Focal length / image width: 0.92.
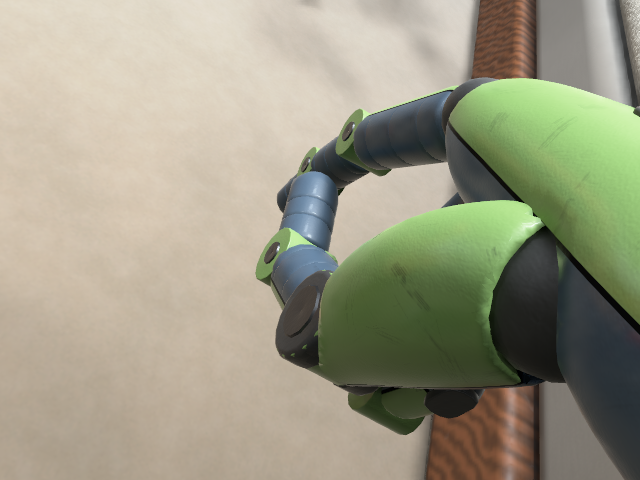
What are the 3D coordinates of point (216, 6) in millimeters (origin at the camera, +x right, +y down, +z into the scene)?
(-299, -674, 1718)

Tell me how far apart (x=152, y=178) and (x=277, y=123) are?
1.425 ft

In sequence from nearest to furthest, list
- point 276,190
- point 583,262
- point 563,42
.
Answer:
point 583,262 → point 276,190 → point 563,42

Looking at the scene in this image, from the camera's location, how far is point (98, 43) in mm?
1423

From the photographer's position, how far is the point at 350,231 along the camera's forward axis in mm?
1582

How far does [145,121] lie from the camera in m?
1.389

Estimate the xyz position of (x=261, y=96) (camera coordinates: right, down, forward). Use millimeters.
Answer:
(-161, -396, 1642)

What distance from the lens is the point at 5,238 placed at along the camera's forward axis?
3.590 ft

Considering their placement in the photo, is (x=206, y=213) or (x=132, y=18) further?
(x=132, y=18)

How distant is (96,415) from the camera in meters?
1.036

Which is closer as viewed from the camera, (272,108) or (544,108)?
(544,108)

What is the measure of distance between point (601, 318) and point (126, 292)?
1.183 metres

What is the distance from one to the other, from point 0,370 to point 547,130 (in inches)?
42.84

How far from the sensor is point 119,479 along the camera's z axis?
1.009m

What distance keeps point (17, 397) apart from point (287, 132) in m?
0.946

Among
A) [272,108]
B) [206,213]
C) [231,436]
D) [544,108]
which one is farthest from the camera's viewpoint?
[272,108]

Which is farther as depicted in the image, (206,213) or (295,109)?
(295,109)

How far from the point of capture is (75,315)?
109.7 centimetres

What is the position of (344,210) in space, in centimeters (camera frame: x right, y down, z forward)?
(6.6, -8.0, 160.7)

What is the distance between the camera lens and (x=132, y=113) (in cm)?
138.0

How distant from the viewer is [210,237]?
133.6 cm

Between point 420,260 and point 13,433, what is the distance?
41.46 inches

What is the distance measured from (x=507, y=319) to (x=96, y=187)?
126.8 centimetres
